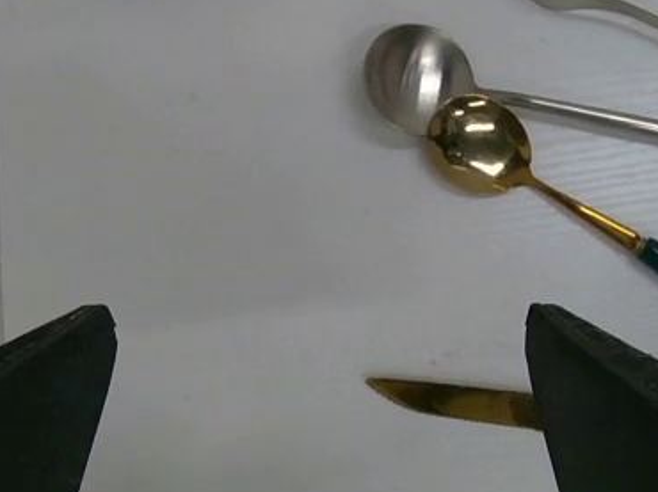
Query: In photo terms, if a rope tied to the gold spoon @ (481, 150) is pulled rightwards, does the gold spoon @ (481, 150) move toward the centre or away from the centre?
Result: Away from the centre
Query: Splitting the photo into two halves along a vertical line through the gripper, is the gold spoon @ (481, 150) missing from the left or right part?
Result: Left
